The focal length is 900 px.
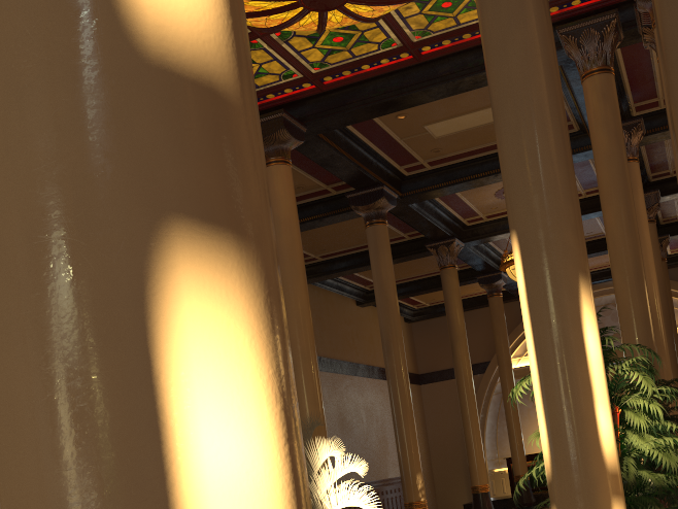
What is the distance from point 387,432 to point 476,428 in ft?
21.6

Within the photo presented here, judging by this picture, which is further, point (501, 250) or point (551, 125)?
point (501, 250)

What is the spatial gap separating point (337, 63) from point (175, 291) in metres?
10.3

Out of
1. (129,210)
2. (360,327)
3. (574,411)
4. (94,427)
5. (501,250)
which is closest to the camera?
(94,427)

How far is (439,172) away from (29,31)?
1416 cm

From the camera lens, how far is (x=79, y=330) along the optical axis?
2.97 feet

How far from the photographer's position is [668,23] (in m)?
4.21

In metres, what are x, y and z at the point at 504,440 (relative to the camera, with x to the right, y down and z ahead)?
(4.90, 5.40, 25.65)

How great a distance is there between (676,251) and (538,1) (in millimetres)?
21095

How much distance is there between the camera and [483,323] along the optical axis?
26.7m

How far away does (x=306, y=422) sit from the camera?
10298 millimetres

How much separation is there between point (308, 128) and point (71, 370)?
36.7ft

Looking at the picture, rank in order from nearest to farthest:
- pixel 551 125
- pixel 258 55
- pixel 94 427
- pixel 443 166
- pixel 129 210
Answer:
1. pixel 94 427
2. pixel 129 210
3. pixel 551 125
4. pixel 258 55
5. pixel 443 166

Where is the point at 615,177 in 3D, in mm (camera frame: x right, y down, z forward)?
(2952, -827, 9699)

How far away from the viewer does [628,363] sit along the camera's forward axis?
4.49 metres

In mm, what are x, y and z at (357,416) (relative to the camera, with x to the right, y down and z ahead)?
(462, 3967, 21889)

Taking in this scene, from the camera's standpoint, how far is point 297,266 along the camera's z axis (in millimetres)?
11105

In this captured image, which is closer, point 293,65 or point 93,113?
point 93,113

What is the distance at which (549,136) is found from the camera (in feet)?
14.1

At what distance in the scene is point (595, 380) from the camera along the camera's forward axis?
13.2 ft

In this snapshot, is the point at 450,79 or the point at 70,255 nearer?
the point at 70,255

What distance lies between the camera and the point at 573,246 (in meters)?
4.19

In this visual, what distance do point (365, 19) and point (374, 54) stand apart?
172cm
